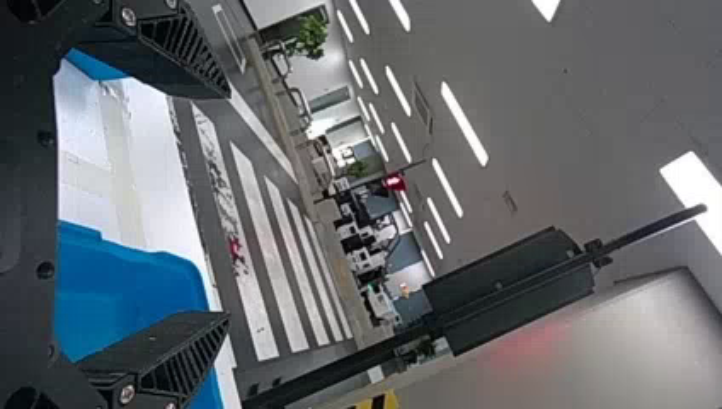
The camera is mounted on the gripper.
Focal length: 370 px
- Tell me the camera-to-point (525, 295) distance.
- About 1.62 meters.
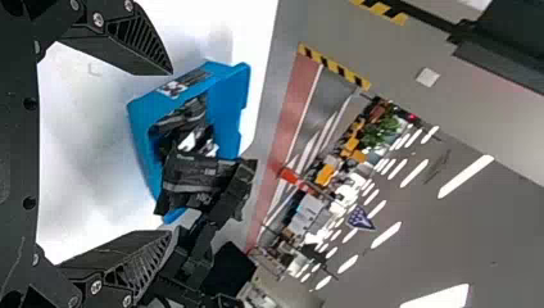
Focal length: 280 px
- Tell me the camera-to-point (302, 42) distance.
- About 2.62 meters.
